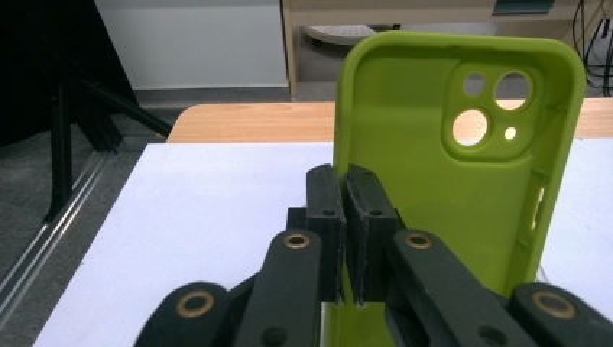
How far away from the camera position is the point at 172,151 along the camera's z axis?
29.0cm

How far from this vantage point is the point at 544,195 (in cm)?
9.5

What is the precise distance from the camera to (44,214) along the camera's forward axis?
3.591 feet

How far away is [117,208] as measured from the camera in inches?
9.68

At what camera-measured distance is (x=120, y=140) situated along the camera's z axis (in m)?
1.322

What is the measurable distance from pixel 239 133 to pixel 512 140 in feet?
0.923

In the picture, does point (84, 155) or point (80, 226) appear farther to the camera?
point (84, 155)

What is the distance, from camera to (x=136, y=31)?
4.048 ft

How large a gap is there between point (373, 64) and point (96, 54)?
4.073 ft

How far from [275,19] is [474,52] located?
1.249 meters

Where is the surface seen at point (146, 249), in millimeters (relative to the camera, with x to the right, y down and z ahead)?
(-114, 54, 221)

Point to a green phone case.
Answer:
[463, 180]

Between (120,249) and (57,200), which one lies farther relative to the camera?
(57,200)

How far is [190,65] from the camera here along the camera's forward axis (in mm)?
1343

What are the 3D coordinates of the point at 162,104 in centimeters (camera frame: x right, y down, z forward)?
(-68.1, -32.3, 146.8)

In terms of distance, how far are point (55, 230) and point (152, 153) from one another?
1.050 meters

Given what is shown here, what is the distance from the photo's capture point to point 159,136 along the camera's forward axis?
4.343ft

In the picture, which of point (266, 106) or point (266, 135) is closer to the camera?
point (266, 135)
